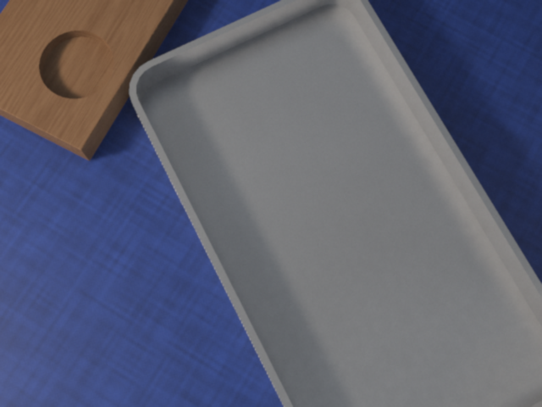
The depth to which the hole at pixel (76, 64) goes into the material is 1 centimeter.
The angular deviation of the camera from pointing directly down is 14 deg.
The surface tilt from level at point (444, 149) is 90 deg.
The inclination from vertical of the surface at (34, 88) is 90 deg.
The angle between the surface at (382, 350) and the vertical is 90 deg.
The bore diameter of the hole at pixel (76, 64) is 5 centimeters.
